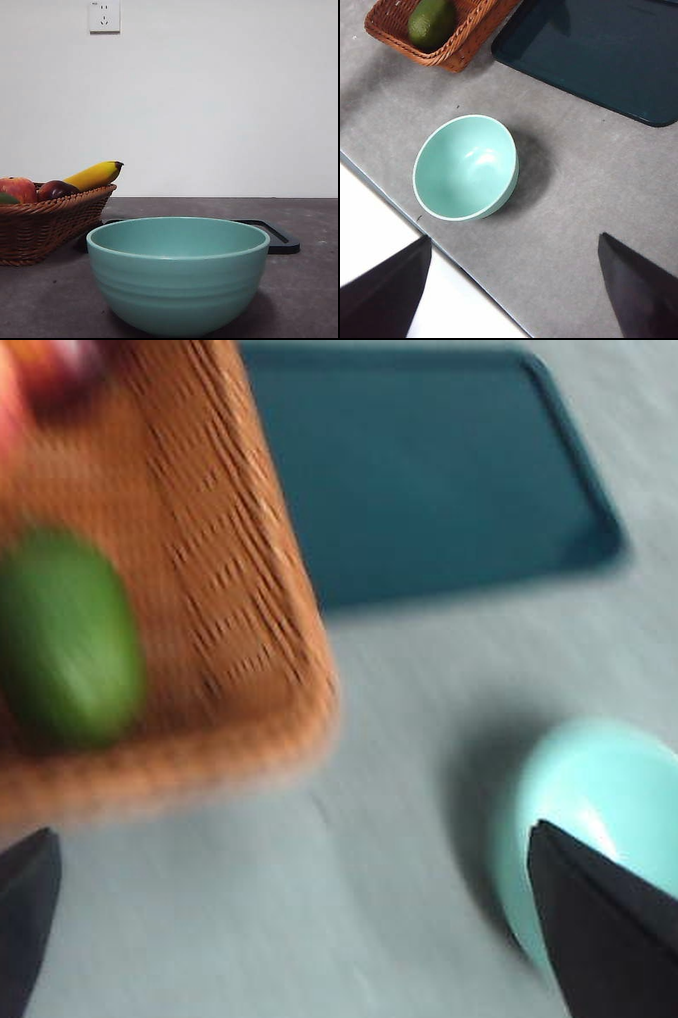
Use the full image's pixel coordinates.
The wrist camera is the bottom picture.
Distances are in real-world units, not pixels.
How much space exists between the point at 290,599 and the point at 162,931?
0.138 metres

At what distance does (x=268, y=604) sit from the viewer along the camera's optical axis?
31.2 cm

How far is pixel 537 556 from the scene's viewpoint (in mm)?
460

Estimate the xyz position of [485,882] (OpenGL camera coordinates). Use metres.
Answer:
(0.067, -0.094, -0.370)

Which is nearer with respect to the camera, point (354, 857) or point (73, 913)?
point (73, 913)

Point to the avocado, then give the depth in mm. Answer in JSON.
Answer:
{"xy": [62, 635], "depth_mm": 265}

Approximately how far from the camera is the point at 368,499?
0.422m

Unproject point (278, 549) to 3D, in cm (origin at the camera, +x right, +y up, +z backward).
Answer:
(-2.4, 5.2, -31.0)

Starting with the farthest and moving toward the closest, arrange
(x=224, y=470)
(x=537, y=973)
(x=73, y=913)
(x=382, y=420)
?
(x=382, y=420) > (x=537, y=973) > (x=224, y=470) > (x=73, y=913)

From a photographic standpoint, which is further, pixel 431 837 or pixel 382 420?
pixel 382 420

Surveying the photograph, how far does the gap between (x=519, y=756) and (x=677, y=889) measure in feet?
0.303

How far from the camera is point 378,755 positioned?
37.0cm

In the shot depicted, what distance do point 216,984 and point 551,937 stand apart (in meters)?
0.221

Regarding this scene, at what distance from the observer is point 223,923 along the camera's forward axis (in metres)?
0.313

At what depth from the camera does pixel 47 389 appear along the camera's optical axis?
30.5 centimetres

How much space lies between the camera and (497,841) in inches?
14.29

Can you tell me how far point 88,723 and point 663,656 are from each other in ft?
1.139

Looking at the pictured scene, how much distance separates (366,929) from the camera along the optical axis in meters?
0.338

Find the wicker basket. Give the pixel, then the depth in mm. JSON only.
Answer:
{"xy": [249, 587], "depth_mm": 319}
